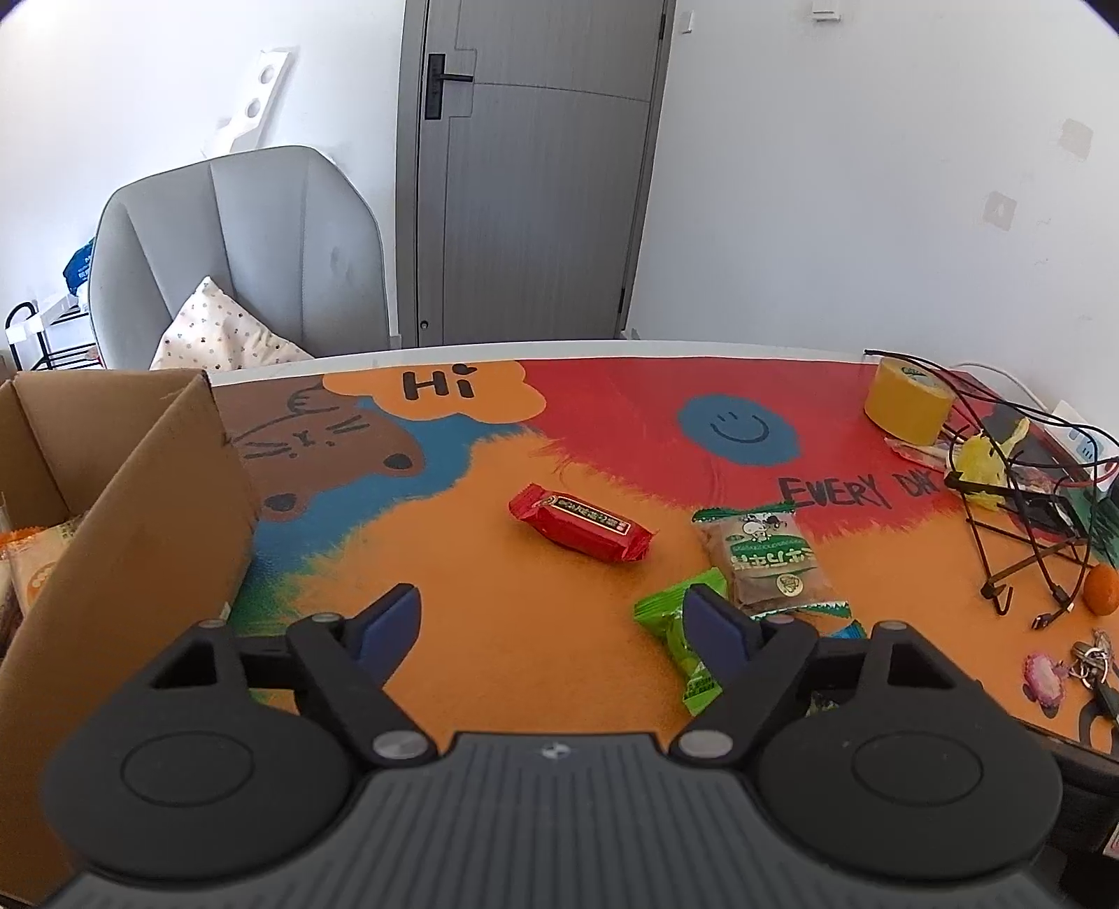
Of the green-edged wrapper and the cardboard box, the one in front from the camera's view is the cardboard box.
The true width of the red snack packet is 24 mm.
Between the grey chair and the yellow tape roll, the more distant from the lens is the grey chair.
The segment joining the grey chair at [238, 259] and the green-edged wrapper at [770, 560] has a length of 775 mm.
